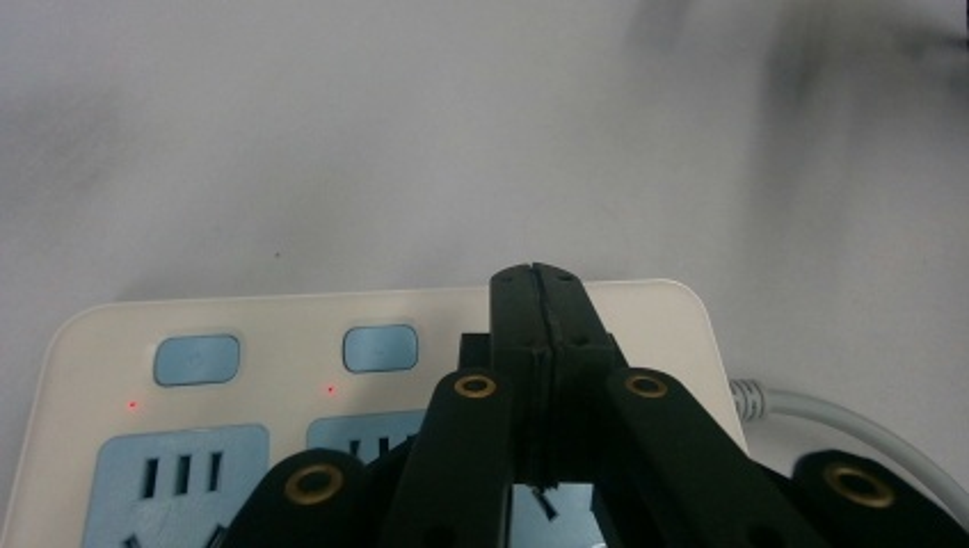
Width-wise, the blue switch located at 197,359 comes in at 1 centimetre.
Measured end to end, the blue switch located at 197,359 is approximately 2 centimetres.
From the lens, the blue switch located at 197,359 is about 12 centimetres away.
